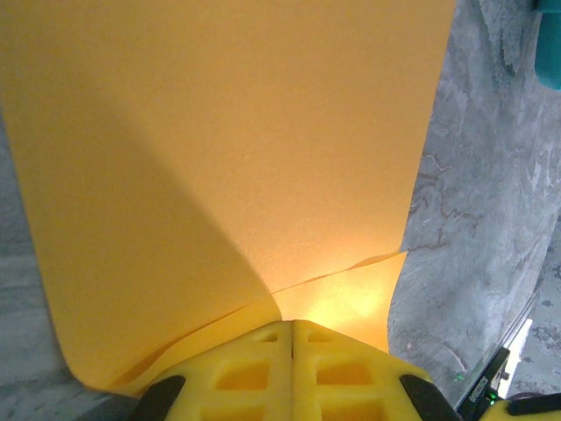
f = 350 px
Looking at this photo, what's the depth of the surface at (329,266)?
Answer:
approximately 9.9 centimeters
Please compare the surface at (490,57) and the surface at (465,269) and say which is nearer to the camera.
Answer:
the surface at (490,57)
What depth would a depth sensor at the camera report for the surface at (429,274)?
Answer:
approximately 16.1 centimeters
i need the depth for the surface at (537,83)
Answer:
approximately 20.5 centimeters
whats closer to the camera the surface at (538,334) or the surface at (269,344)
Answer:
the surface at (269,344)
